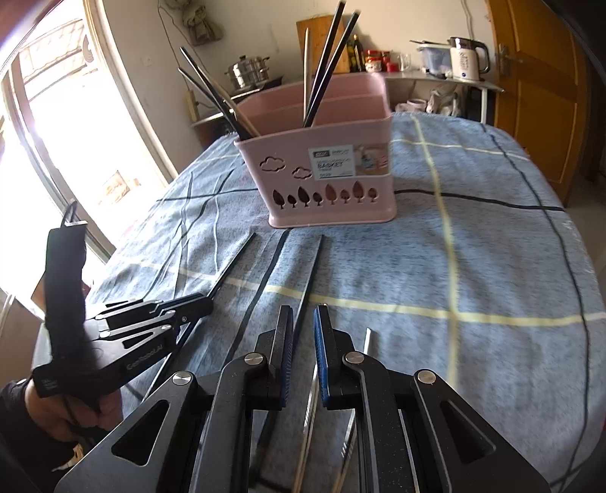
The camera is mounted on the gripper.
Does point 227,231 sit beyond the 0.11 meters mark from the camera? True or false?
true

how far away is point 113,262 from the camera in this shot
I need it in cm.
About 33.1 centimeters from the camera.

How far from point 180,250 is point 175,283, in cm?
Approximately 5.7 centimeters.

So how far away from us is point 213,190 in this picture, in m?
The depth is 0.375 meters.

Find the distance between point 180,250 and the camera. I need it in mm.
285 millimeters, roughly.

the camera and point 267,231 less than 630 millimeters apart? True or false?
true

